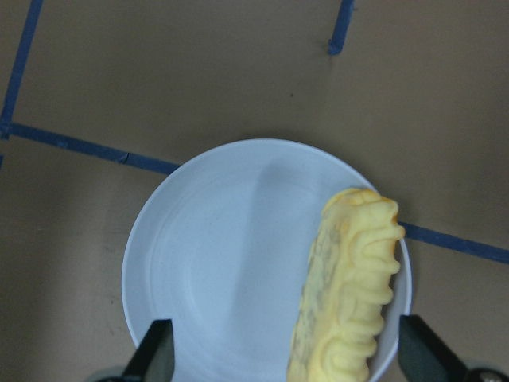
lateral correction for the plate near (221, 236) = Left 0.038 m
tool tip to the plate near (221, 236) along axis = 0.121 m
